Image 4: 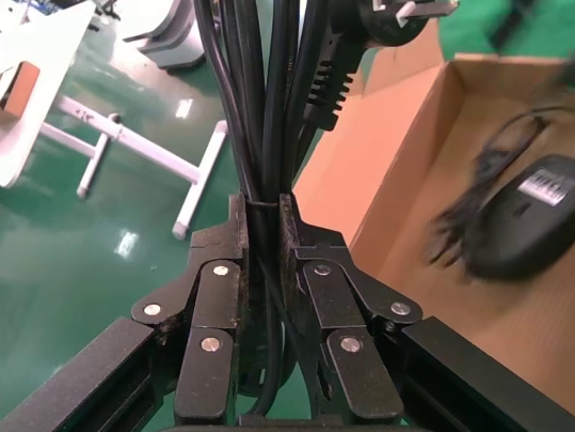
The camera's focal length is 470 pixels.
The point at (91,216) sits 6.5 feet from the camera.
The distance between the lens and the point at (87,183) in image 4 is 6.7 feet.
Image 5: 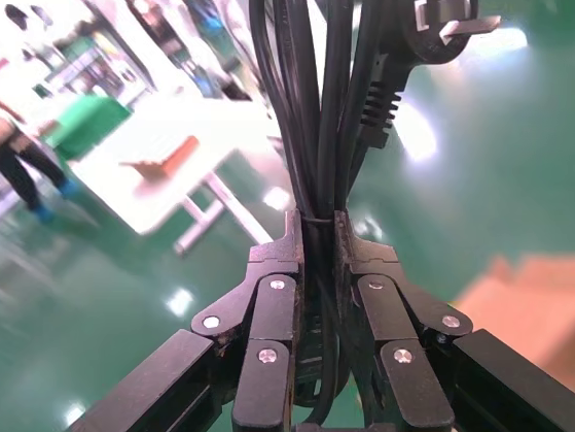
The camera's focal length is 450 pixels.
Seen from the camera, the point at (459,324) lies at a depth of 0.3 feet.
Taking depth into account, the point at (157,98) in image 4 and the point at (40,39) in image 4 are 2.4 feet apart.
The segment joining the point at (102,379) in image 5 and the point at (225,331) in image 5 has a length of 6.8 feet.
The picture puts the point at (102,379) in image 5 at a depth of 6.3 feet.
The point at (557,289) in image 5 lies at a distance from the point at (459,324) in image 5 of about 1.4 feet.
